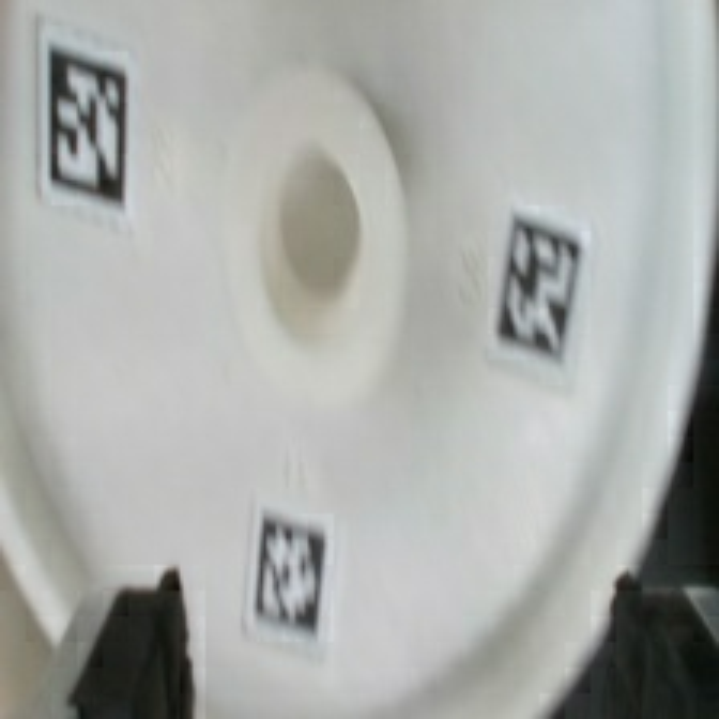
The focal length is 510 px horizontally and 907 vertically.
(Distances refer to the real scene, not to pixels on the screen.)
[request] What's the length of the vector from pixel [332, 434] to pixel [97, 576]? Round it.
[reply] Roughly 0.08 m
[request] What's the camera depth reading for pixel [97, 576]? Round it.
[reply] Roughly 0.15 m
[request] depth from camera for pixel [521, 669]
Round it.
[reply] Roughly 0.16 m
